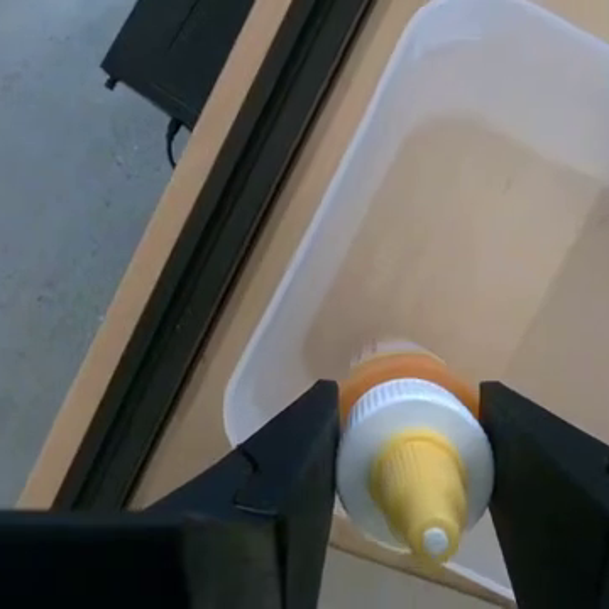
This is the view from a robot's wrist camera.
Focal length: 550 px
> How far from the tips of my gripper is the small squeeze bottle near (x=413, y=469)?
Approximately 26 mm
